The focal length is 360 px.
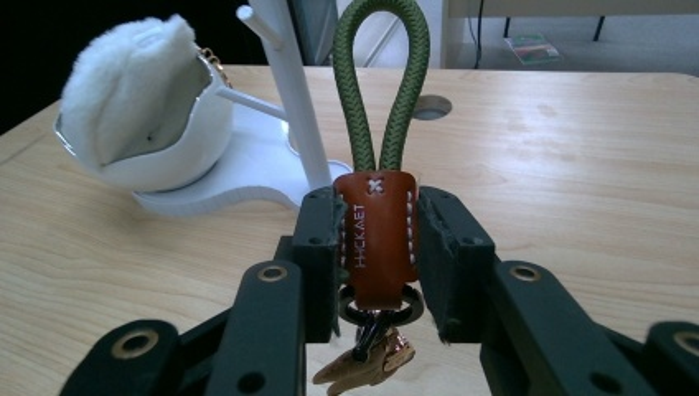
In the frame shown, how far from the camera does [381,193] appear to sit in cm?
9.0

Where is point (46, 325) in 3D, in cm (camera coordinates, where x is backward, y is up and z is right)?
(-25.4, -9.1, -21.5)

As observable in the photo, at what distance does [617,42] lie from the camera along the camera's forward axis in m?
1.661

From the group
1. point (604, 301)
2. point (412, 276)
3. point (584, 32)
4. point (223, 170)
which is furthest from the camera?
point (584, 32)

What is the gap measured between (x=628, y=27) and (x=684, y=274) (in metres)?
2.120

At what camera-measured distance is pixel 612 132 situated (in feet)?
1.011

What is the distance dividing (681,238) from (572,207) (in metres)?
0.062

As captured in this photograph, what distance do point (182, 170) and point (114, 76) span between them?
0.272 ft

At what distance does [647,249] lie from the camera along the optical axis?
0.226m

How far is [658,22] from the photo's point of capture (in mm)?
1732

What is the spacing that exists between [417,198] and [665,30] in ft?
7.510

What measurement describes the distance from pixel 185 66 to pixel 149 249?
150 millimetres

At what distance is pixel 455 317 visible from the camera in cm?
7.6

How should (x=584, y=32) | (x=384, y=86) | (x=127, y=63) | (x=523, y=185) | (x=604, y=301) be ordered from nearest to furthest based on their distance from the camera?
(x=604, y=301), (x=127, y=63), (x=523, y=185), (x=384, y=86), (x=584, y=32)

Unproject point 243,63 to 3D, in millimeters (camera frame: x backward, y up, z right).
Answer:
(-1394, 522, -411)

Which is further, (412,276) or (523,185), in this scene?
(523,185)

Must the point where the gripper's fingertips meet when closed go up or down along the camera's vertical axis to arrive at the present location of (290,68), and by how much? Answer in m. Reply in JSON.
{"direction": "up", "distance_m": 0.085}

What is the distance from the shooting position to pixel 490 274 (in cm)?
7.3

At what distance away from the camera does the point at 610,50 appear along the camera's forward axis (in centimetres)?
162.3

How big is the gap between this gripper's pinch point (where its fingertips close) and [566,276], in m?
0.173

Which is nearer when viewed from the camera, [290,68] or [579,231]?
[290,68]

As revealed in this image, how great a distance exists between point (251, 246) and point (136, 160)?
0.344 ft

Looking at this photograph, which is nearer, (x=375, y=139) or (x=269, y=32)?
(x=269, y=32)

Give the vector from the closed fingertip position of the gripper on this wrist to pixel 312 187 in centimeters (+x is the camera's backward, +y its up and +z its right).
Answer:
(-17.5, 1.5, -3.8)

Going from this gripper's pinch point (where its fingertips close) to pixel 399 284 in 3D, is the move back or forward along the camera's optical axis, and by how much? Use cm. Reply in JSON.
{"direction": "back", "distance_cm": 2.5}

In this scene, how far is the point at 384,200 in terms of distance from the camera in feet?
0.295

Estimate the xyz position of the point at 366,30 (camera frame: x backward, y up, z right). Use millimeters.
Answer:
(-2144, 1002, 109)
